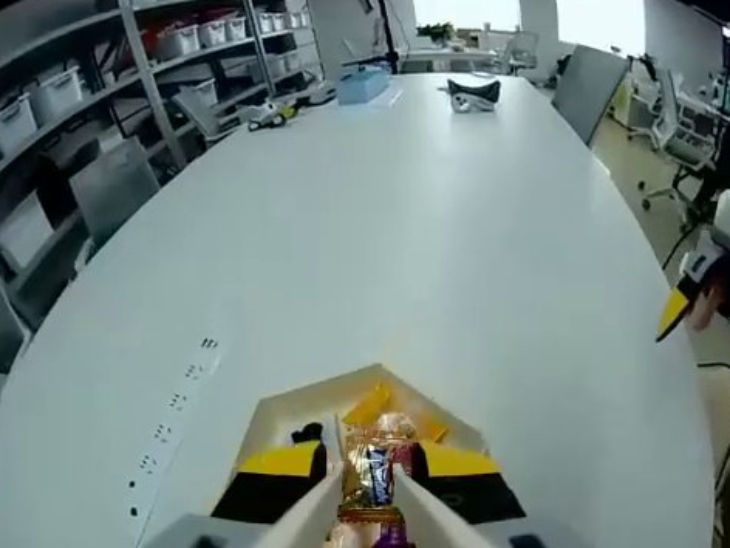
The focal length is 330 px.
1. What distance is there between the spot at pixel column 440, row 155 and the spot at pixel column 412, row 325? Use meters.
roughly 0.432m
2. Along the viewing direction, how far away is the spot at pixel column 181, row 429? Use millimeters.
roughly 277mm
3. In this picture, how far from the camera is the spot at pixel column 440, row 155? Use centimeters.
roughly 62.9cm
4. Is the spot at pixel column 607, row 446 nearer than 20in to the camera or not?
yes
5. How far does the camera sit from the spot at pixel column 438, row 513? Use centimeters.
roughly 5.8cm
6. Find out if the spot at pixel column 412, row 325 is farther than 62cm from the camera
no
